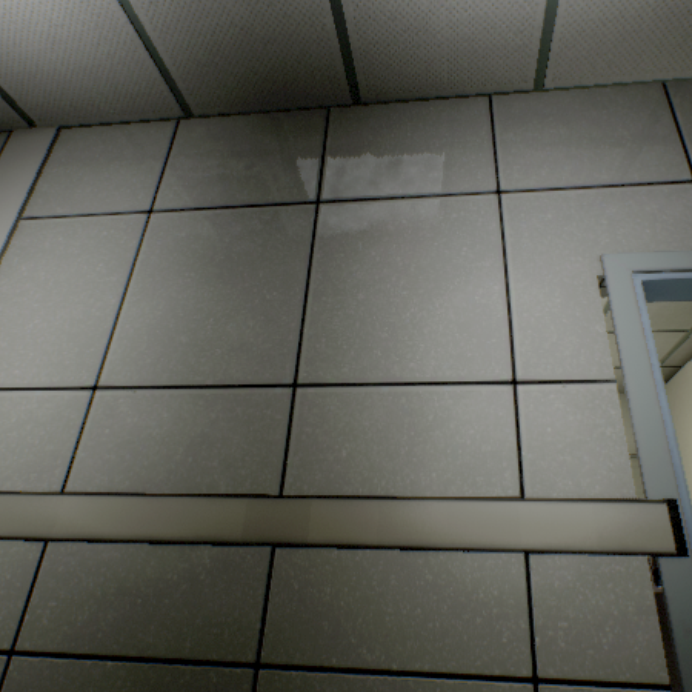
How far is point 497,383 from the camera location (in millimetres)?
1950

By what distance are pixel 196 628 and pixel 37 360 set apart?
145 cm

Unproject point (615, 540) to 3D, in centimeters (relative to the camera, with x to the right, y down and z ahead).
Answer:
(91, 66, 159)

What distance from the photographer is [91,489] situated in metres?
2.13

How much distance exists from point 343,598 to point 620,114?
262 cm

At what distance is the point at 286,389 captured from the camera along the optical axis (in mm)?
2137

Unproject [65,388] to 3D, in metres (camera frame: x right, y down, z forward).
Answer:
(-1.25, 0.19, 2.37)

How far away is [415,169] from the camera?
2.52 meters

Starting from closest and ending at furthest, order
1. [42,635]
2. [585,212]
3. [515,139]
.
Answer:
[42,635] → [585,212] → [515,139]

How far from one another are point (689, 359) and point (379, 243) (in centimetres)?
499

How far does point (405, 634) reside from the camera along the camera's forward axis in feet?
5.45

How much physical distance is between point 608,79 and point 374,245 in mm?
1562

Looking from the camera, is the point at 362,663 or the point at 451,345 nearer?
the point at 362,663

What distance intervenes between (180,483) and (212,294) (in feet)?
2.88

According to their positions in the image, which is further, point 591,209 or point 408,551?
point 591,209

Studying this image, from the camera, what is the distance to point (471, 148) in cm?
251

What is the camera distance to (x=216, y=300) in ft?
7.91

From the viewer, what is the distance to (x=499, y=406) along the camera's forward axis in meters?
1.91

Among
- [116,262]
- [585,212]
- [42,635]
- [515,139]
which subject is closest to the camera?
[42,635]

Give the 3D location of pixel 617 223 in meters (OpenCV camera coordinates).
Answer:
(1.26, -0.57, 2.14)

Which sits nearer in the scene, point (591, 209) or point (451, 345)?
point (451, 345)

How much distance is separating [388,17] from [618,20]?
1100 mm

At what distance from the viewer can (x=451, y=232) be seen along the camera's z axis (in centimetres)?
231
